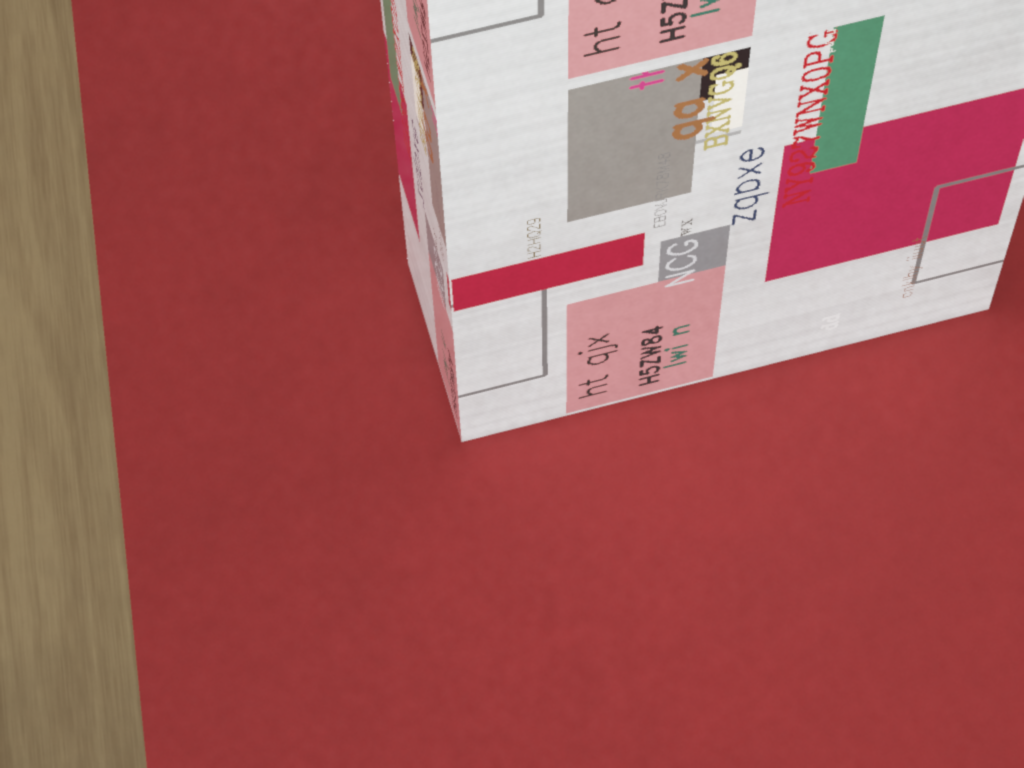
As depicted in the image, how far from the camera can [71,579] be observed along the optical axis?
149.2 cm

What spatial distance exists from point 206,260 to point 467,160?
0.10 meters

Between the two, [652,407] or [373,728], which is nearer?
[373,728]

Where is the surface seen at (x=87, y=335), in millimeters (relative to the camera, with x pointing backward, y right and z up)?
(-1577, -280, 32)

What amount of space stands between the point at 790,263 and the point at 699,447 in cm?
3.8

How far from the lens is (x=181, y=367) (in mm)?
402

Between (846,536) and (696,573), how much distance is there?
0.03m

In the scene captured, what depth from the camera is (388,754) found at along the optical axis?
368mm

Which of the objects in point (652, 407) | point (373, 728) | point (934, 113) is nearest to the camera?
point (934, 113)

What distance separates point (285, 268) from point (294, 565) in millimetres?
56

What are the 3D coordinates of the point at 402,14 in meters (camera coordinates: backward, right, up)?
(-0.323, -0.015, 0.050)

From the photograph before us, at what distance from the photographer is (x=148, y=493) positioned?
39.1 centimetres

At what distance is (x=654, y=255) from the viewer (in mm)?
359

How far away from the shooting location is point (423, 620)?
37.9cm

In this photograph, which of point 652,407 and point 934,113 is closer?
point 934,113

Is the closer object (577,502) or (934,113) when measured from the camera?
(934,113)

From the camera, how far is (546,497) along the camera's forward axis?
1.277 ft

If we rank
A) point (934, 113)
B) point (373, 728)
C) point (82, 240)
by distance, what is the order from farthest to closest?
point (82, 240)
point (373, 728)
point (934, 113)

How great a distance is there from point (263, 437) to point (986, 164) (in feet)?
0.41

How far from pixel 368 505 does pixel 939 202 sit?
0.10m

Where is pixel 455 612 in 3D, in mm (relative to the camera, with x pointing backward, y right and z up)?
(-380, -9, -36)

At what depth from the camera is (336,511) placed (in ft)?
1.27

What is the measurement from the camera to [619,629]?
37.8 centimetres
